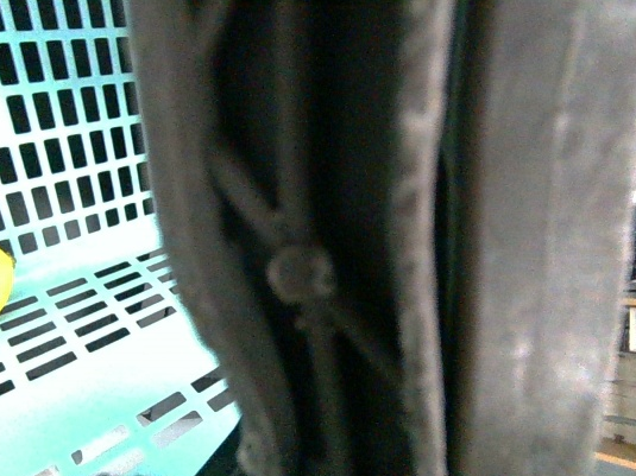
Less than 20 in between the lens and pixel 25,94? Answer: yes
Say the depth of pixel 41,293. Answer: around 10.9 in
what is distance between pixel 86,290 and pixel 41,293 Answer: around 1.0 in
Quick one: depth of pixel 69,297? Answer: around 10.8 in
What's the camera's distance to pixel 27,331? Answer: around 9.7 in
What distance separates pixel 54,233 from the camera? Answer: around 11.2 in
